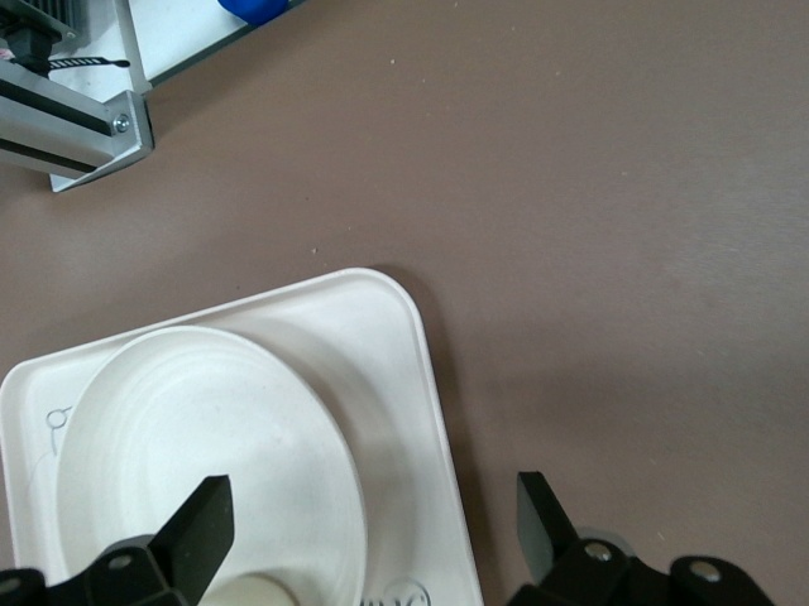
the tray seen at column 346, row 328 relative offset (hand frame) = Left by 20mm / up by 37mm / forward by 96mm.
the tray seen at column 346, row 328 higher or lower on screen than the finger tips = Higher.
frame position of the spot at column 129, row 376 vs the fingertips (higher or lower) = Higher.
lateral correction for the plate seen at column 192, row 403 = Left.
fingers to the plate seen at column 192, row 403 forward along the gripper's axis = 121mm.
